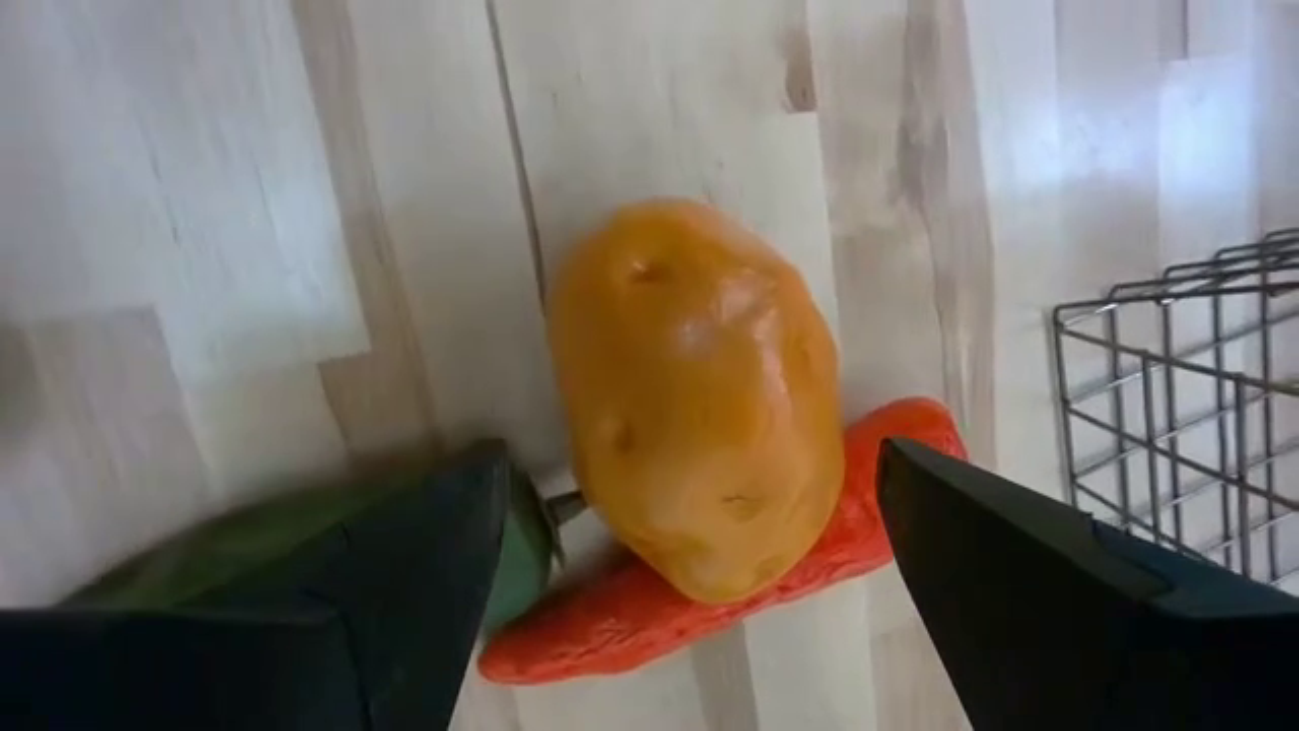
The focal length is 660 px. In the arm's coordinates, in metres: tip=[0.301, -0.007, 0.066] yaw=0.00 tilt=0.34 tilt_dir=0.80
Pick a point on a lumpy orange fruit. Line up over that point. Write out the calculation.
Lumpy orange fruit: pixel (699, 396)
Going straight down, the gripper lands at: (675, 442)
Offset right in the picture ~ 0.005 m
Offset up in the picture ~ 0.009 m
Picture right, in the arm's axes = (cos(yaw), sin(yaw)) = (cos(0.00), sin(0.00)) = (1.000, 0.000)
Picture up, in the arm's axes = (-sin(yaw), cos(yaw)) = (0.000, 1.000)
Move = offset right * picture right + offset up * picture up = 0.005 * (1.000, 0.000) + 0.009 * (0.000, 1.000) = (0.005, 0.009) m
Goal = tip + move = (0.301, -0.007) + (0.005, 0.009) = (0.306, 0.002) m
Length of the move = sqrt(0.005**2 + 0.009**2) = 0.010 m
Already lined up (within 0.02 m)? 0.010 < 0.02, so yes
